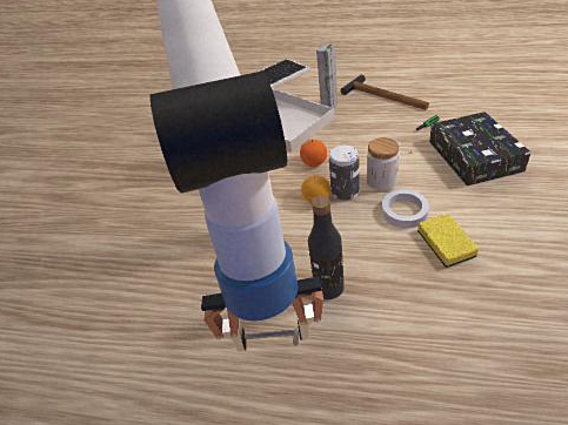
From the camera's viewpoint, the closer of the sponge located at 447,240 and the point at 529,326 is the point at 529,326.
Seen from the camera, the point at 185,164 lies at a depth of 11.4 inches.
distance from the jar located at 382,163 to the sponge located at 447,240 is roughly 9.0 inches
